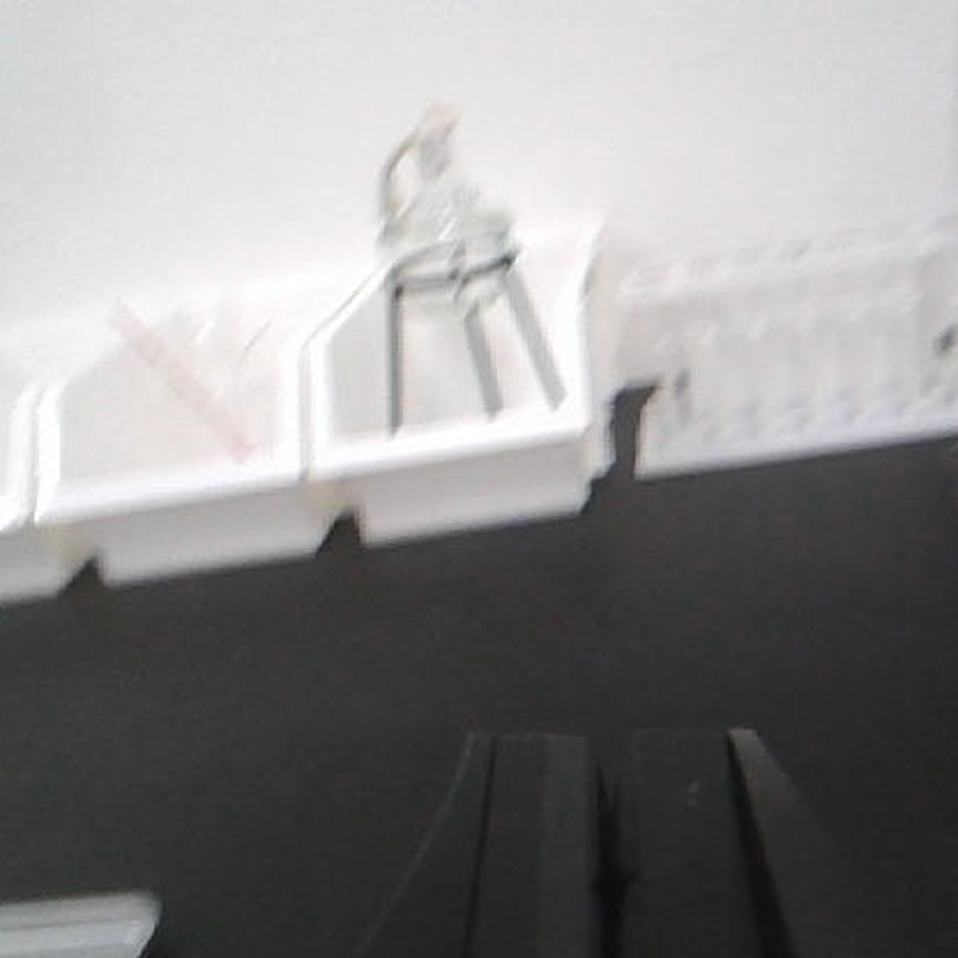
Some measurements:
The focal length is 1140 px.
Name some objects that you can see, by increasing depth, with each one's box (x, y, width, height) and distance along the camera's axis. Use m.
white plastic bin: [306, 228, 302, 315], 0.620 m
white plastic bin: [37, 267, 331, 316], 0.746 m

